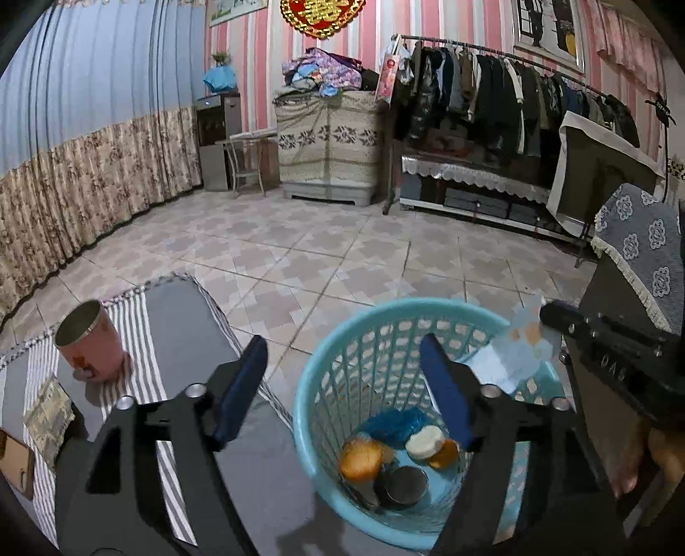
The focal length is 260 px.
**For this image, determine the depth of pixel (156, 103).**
1.64m

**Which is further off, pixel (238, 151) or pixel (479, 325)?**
pixel (238, 151)

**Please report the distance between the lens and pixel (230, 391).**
0.07m

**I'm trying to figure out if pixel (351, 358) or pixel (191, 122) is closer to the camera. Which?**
pixel (351, 358)

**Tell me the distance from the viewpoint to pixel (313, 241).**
1.47m

